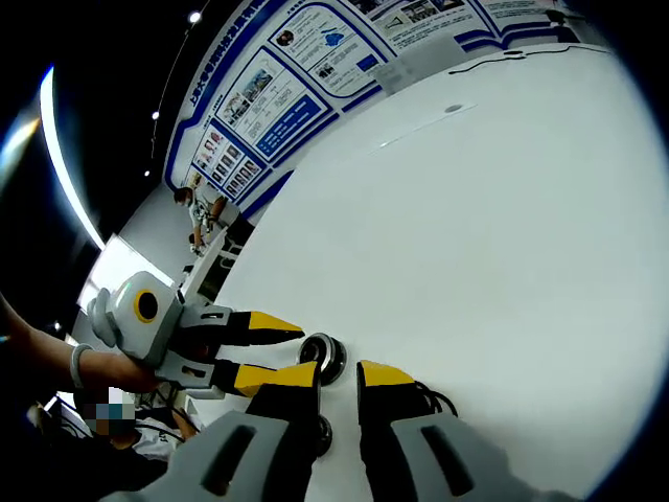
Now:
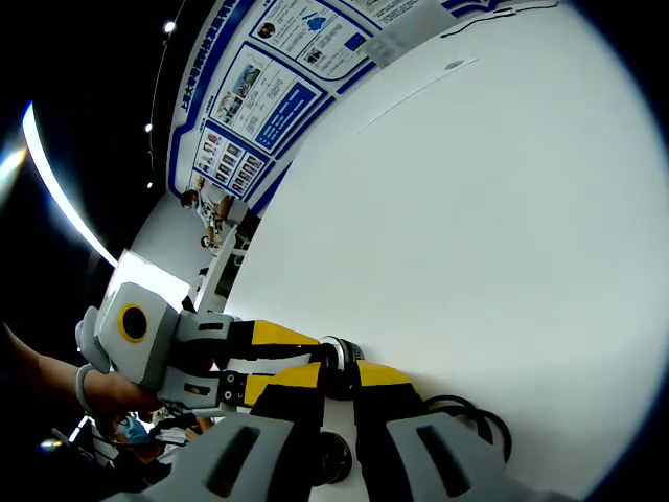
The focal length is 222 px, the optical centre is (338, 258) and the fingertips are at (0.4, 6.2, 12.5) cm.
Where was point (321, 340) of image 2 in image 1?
[315, 334]
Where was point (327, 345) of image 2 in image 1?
[319, 340]
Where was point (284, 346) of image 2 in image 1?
[276, 331]
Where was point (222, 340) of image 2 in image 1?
[222, 326]
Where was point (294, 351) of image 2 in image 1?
[282, 337]
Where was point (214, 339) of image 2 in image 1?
[216, 325]
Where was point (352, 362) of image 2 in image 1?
[342, 359]
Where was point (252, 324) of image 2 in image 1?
[249, 314]
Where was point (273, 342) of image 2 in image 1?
[267, 327]
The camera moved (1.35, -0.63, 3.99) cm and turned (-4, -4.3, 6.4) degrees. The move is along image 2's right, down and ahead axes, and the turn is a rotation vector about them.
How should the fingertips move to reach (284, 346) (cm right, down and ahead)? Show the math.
In image 1: (276, 331)
Lens distortion: small
Corrected for the turn = (276, 331) rotated by (4, 4.3, -6.4) degrees = (302, 318)
Disparity in y = 318 - 346 = -28 px
Pixels from centre = 318 - 258 = 60 px
Depth = (focal length * move down - pixels from centre * move ahead) / disparity = (222 * (-0.63) - 60 * 3.99) / (-28) = (-139.86 - 239.4) / (-28) = -379.26 / (-28) = 13.5 cm
Right of the camera ≈ -3.5 cm
Down from the camera ≈ 5.8 cm
Offset = (right, down, depth) - fingertips = (-3.5, 5.8, 13.5) - (0.4, 6.2, 12.5) = (-3.9, -0.4, 1.0) cm
If I closed now, would that point be between the fingertips? maybe
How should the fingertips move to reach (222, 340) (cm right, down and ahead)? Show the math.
In image 1: (222, 326)
Lens distortion: too large to triangulate
Estimated depth ≈ 14.0 cm
Right of the camera ≈ -8.6 cm
Down from the camera ≈ 6.1 cm
Offset = (right, down, depth) - fingertips = (-8.6, 6.1, 14.0) - (0.4, 6.2, 12.5) = (-9.0, -0.1, 1.5) cm
If I closed now, would that point be between the fingertips? no
